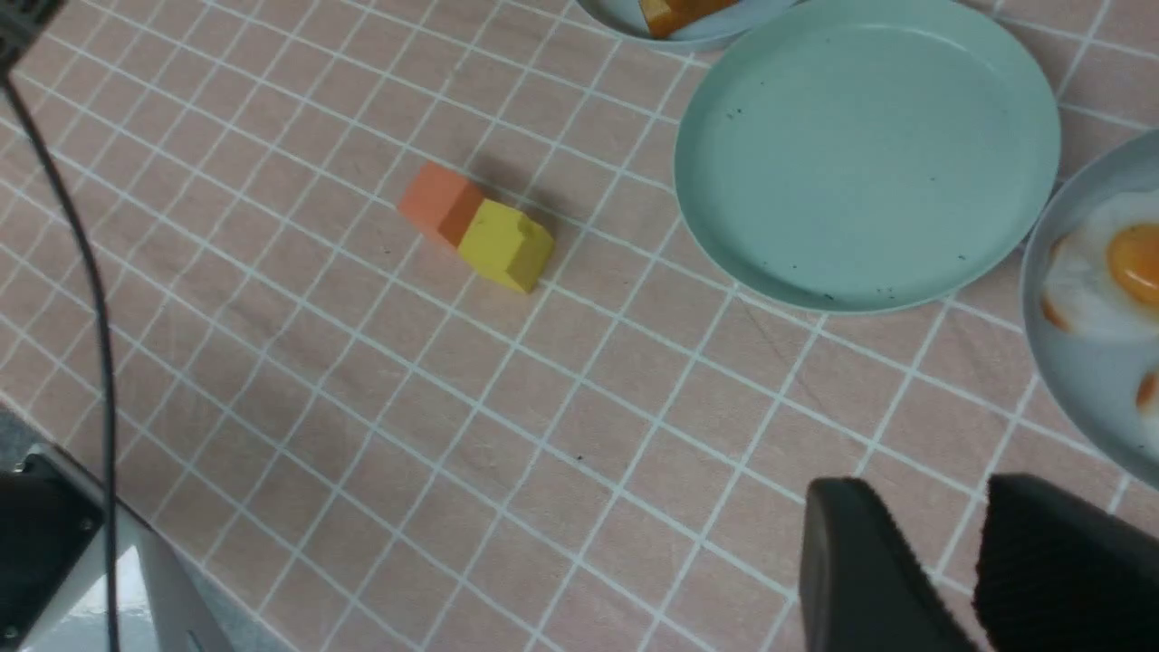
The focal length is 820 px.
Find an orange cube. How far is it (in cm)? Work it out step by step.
Location: (440, 202)
Endpoints: (409, 186), (471, 220)
Span in pixels = √((471 − 409)² + (220 − 186)²) = 71 px
Physical span ≈ 4.3 cm
Distance = focal length × physical span / span in pixels = 820 × 4.3 / 71 = 49.7 cm
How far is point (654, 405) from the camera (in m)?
0.43
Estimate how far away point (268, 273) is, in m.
0.55
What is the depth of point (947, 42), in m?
0.45
